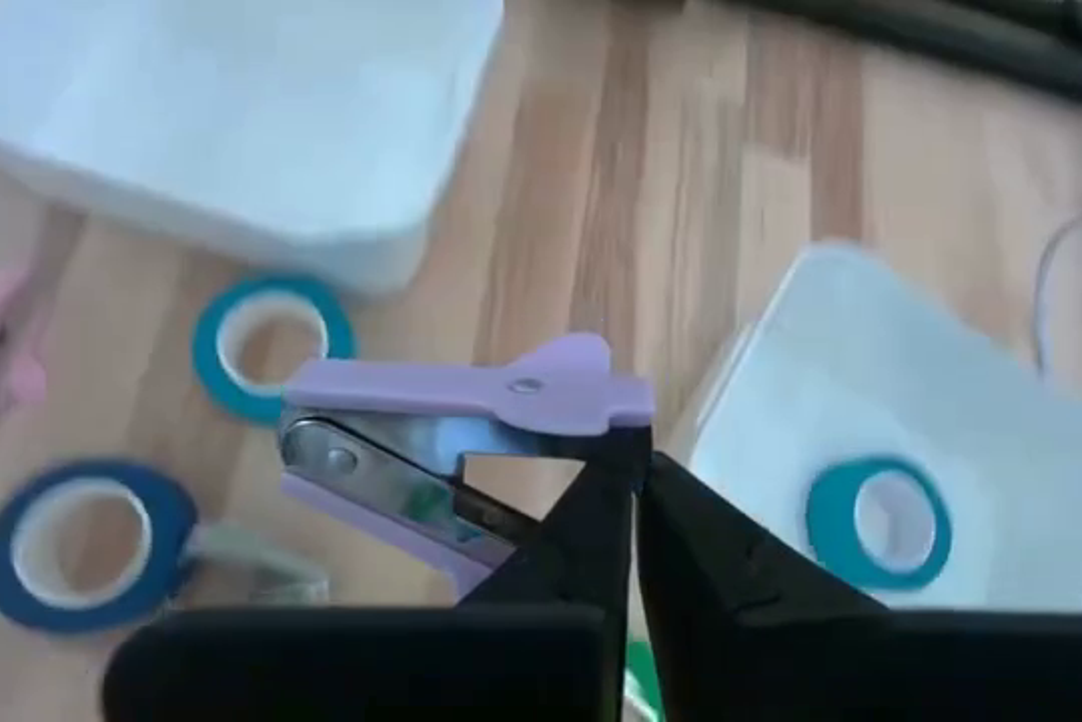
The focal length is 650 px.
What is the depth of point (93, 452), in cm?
26.3
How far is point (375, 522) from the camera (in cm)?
10.8
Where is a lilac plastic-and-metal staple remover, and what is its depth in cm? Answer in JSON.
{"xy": [383, 422], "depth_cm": 10.5}
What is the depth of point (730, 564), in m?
0.067
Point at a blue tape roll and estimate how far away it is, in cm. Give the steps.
Pixel: (95, 478)
Edges: (89, 460), (89, 630)
Apparent size = 630 - 460 = 170 px
Actual size ≈ 6.1 cm
Distance = focal length × actual size / apparent size = 650 × 6.1 / 170 = 23.3 cm
